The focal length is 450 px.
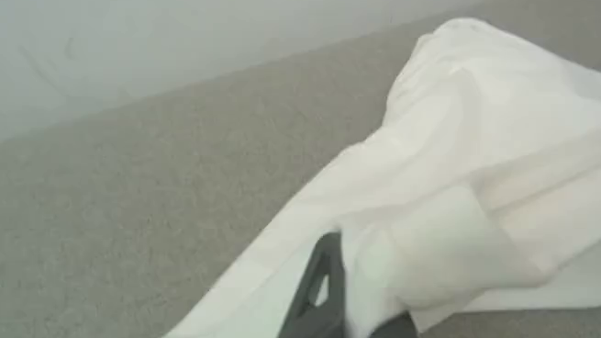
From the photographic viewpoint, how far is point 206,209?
0.28 m

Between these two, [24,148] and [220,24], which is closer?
[24,148]

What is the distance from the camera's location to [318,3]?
503 millimetres

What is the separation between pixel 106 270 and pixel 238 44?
0.32m

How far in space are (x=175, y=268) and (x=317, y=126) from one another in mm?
130

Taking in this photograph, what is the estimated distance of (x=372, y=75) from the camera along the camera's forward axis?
0.35 meters

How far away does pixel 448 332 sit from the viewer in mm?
199

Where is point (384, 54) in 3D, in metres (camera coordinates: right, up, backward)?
(0.069, 0.094, -0.369)

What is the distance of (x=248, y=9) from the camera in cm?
48.8

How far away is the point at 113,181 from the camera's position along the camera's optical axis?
0.31m

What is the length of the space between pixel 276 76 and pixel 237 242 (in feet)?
0.54

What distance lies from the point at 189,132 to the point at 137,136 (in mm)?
40

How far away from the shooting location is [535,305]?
20.3 centimetres

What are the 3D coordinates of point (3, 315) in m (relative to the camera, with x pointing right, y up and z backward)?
(-0.155, -0.077, -0.253)

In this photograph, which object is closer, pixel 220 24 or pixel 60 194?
pixel 60 194

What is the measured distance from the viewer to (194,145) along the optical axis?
0.32m
